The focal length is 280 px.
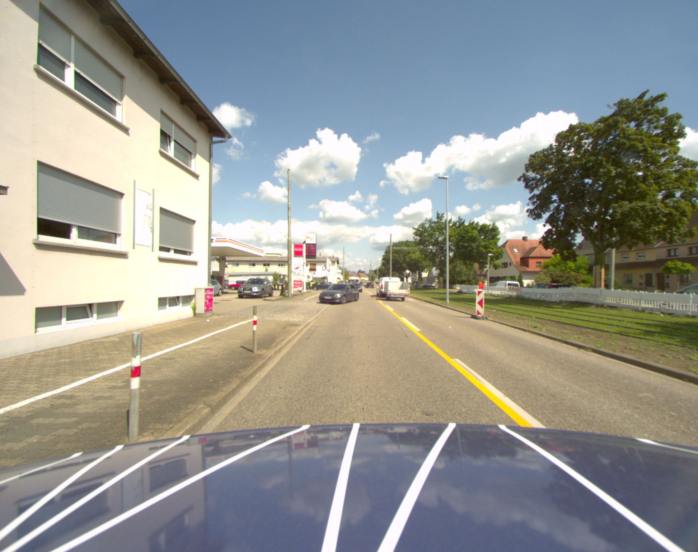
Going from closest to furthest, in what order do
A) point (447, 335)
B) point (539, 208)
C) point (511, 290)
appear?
point (447, 335)
point (539, 208)
point (511, 290)

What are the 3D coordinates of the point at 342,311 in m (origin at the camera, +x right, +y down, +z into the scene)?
(-0.34, 1.95, 15.39)

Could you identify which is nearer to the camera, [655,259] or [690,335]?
[690,335]

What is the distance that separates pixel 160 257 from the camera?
8988mm

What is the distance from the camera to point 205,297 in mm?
10609

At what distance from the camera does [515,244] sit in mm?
54617

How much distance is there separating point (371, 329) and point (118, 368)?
7492 mm

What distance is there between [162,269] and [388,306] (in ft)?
37.9

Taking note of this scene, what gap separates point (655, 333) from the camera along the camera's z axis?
29.1 ft

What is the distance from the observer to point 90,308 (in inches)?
257

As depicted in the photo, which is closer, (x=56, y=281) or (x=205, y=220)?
(x=56, y=281)

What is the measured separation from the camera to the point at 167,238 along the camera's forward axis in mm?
9230

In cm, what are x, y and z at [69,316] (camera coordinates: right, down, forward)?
(-605, 89, 632)

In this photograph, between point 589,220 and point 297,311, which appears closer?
point 297,311

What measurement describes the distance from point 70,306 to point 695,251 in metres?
45.5

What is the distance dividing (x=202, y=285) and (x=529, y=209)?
77.9 feet

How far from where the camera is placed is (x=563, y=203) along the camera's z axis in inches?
799

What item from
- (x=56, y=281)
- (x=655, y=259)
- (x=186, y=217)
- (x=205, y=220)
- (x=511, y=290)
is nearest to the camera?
(x=56, y=281)

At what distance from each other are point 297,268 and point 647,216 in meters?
30.8

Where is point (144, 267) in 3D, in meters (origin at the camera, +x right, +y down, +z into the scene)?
(-5.72, -0.23, 8.14)

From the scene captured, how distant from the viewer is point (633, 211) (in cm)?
1460

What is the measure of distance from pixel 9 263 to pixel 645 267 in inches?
1886

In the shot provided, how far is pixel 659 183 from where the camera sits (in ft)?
52.9
